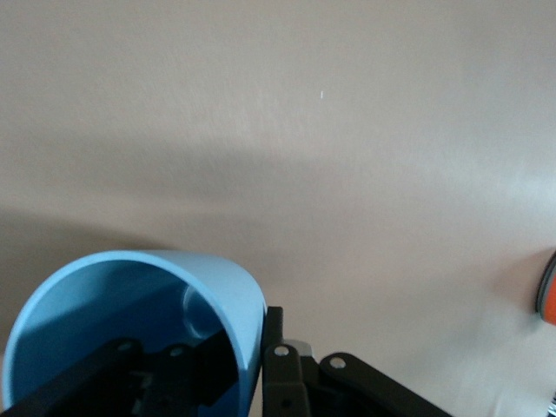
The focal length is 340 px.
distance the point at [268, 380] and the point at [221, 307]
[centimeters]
approximately 2.6cm

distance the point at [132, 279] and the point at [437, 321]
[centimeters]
approximately 44.5cm

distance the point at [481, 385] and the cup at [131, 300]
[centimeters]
approximately 74.5cm

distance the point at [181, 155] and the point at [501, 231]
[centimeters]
approximately 52.5cm

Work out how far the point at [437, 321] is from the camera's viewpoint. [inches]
approximately 18.6in

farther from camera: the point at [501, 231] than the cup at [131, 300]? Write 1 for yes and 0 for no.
1

